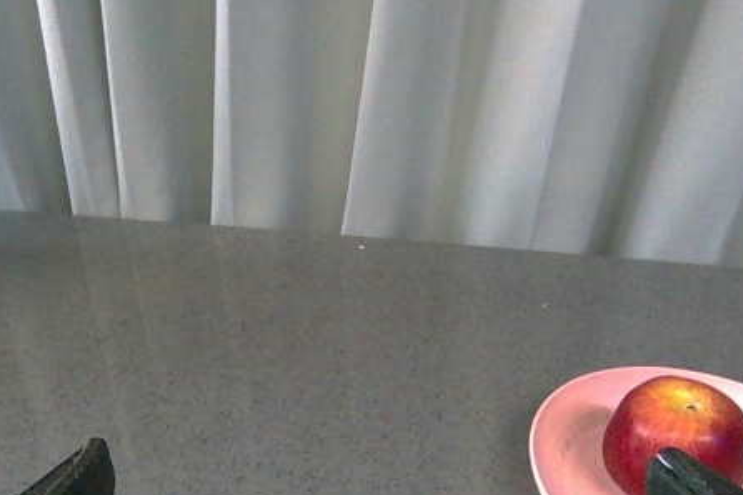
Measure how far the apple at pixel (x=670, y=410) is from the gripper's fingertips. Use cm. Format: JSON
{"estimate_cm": 33.7}
